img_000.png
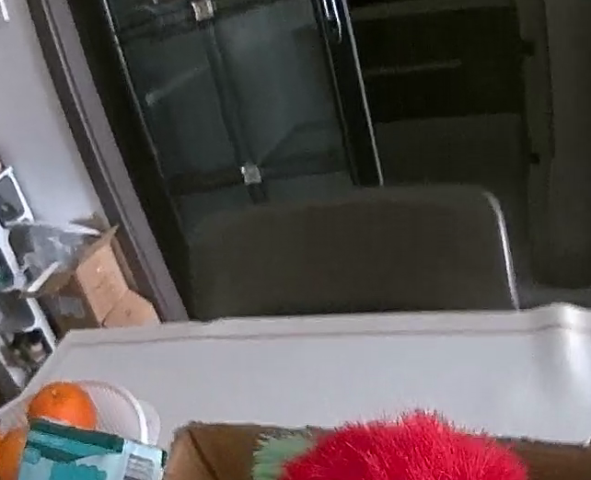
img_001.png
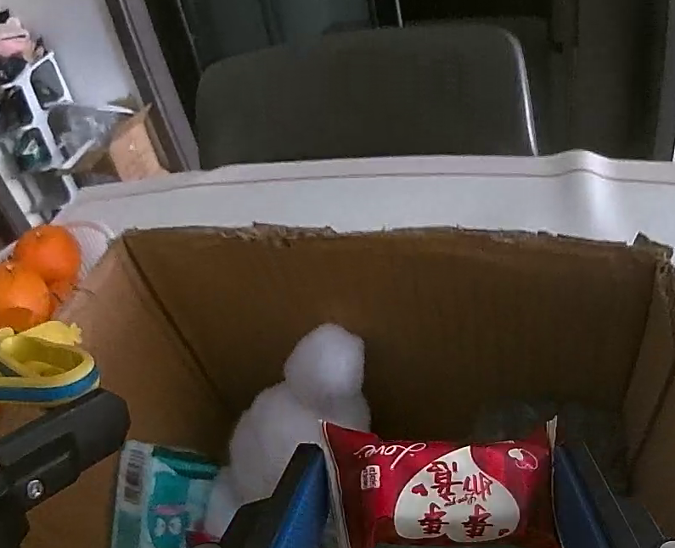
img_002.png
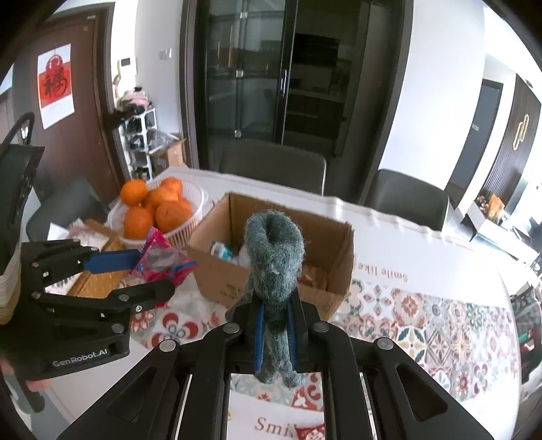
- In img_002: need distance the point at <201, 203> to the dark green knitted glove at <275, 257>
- 0.42 m.
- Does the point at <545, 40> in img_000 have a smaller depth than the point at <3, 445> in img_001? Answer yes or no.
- No.
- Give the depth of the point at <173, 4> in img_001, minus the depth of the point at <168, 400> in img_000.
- 0.84 m.
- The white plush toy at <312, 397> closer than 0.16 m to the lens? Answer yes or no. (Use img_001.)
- No.
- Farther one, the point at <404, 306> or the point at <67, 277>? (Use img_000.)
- The point at <67, 277>.
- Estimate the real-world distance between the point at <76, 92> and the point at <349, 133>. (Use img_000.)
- 0.80 m.
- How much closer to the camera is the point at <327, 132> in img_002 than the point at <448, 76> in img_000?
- 1.33 m.
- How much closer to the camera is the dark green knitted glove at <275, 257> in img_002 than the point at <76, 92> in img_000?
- 1.46 m.
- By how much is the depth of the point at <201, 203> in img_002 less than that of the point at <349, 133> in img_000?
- 1.02 m.
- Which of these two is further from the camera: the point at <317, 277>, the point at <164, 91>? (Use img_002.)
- The point at <164, 91>.
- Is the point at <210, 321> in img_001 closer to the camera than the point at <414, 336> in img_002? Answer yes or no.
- Yes.
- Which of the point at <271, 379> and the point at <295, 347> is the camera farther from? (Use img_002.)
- The point at <271, 379>.
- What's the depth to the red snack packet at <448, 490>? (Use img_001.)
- 0.10 m.
